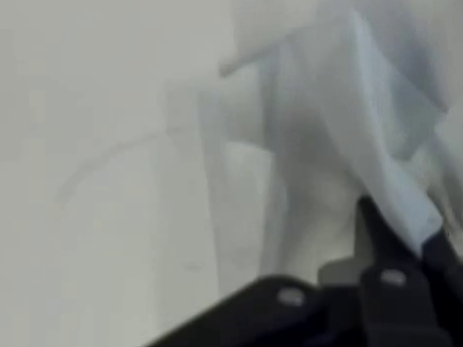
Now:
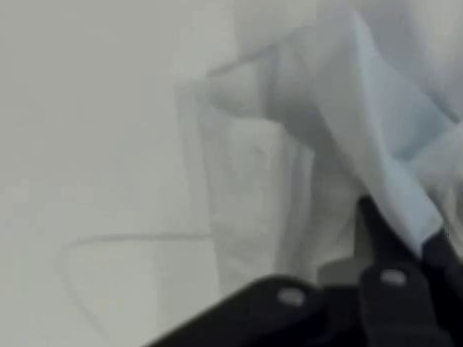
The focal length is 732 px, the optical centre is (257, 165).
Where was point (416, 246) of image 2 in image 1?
on the gripper
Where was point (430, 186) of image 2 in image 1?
moved
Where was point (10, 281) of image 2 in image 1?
[29, 54]
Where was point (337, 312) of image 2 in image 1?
on the gripper
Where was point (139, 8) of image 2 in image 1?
out of view
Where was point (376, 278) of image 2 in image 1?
on the gripper
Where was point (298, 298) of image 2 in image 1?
on the gripper
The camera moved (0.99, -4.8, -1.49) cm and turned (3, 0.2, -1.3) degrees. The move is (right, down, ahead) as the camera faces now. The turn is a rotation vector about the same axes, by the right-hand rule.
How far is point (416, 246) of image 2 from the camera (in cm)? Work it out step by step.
Match in image 1: it moves with the camera, so can't triangulate
Depth ≈ 14.2 cm
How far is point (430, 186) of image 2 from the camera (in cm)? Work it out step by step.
Match in image 1: it moved, so can't triangulate
Depth ≈ 16.3 cm
